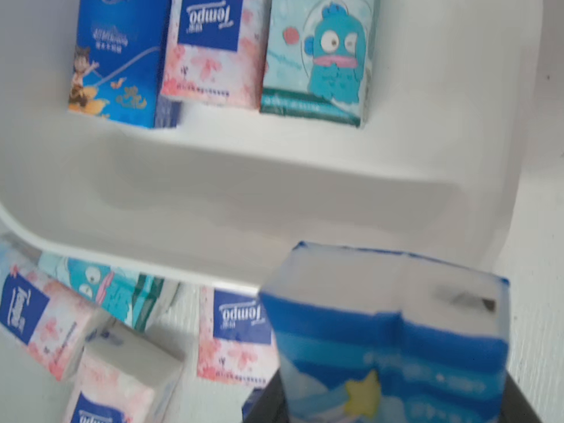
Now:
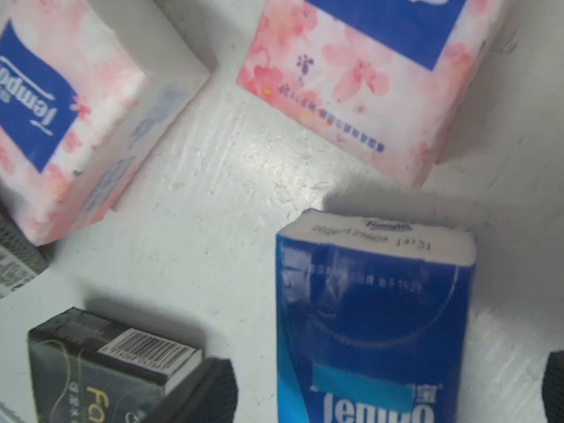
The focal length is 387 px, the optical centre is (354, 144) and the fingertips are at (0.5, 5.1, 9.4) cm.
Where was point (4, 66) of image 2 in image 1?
[82, 415]
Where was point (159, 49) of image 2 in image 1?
[158, 369]
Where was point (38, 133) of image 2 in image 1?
out of view
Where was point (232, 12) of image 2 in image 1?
[184, 327]
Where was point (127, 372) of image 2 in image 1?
out of view
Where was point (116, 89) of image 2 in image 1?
[142, 402]
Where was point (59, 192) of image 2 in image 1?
out of view
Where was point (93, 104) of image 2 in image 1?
[133, 414]
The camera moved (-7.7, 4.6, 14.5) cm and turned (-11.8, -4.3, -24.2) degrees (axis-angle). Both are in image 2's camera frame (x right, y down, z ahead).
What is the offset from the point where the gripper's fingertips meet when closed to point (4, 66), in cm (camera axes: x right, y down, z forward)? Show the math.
Same point in image 1: (82, 415)
Lens distortion: small, but non-square pixels can throw off triangulation
Depth by eye ~ 11.5 cm
Right of the camera ~ -10.5 cm
Down from the camera ~ -2.2 cm
From the fingertips = (right, down, depth) - fingertips = (-10.5, -2.2, 11.5) - (0.5, 5.1, 9.4) = (-11.0, -7.3, 2.1) cm
Is that point where the fingertips would close? no
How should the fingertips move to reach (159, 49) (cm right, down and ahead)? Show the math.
Same point in image 1: (158, 369)
Lens distortion: small, but non-square pixels can throw off triangulation
Depth by eye ~ 11.3 cm
Right of the camera ~ -5.7 cm
Down from the camera ~ -2.6 cm
From the fingertips = (right, down, depth) - fingertips = (-5.7, -2.6, 11.3) - (0.5, 5.1, 9.4) = (-6.2, -7.7, 1.9) cm
Is that point where the fingertips would close? no
